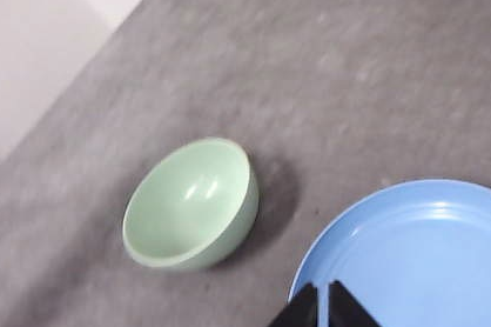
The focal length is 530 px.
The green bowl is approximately 133 mm in width.
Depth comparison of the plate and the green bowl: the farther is the green bowl.
